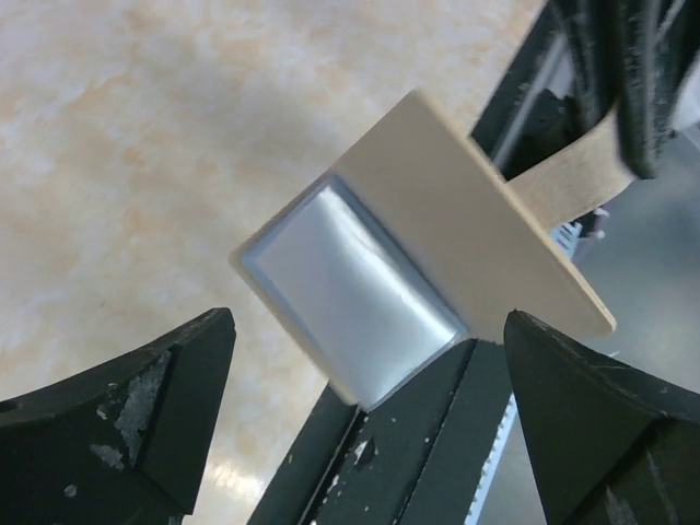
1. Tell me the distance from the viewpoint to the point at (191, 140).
35.7 centimeters
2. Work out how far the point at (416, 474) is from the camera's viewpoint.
36.6 centimeters
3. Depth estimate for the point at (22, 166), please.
30.5 centimeters
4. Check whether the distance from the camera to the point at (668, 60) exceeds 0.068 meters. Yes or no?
Yes
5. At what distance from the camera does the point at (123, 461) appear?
8.5 centimeters
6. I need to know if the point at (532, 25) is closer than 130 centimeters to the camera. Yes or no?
Yes
